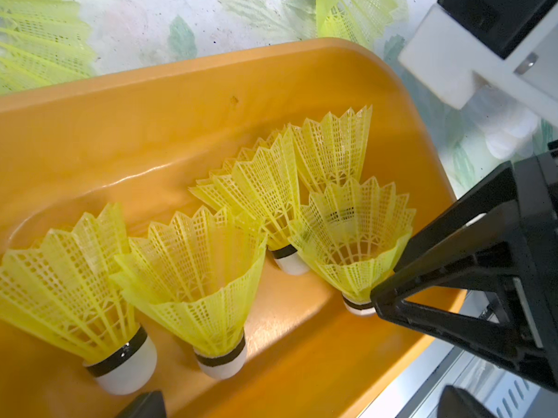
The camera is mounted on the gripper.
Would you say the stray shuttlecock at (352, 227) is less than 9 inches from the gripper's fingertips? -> yes
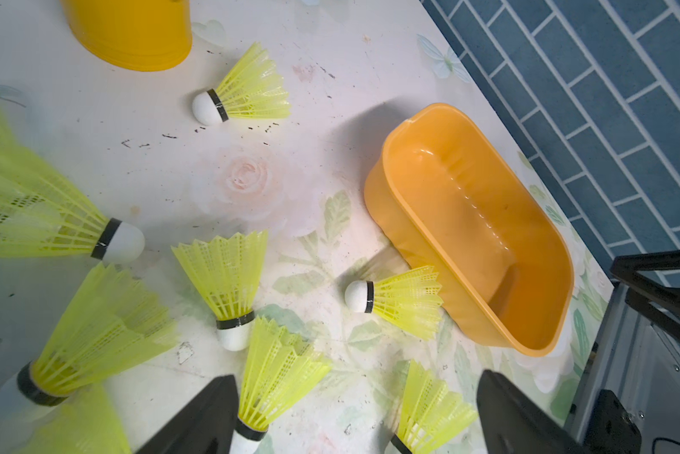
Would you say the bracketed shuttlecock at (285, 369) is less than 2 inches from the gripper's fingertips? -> no
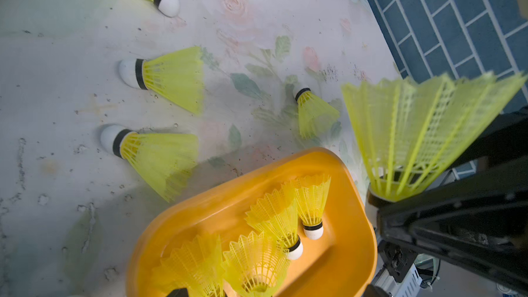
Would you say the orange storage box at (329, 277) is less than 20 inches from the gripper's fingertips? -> yes
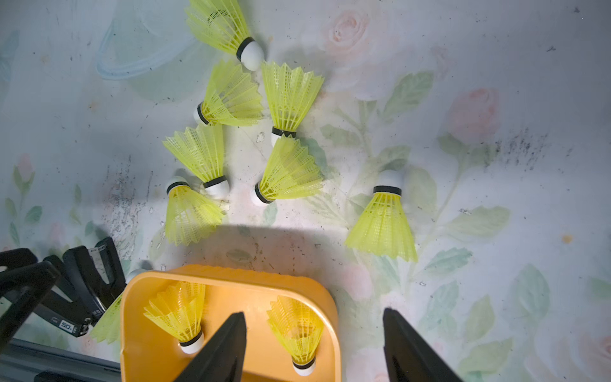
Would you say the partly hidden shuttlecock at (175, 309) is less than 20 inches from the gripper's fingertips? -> yes
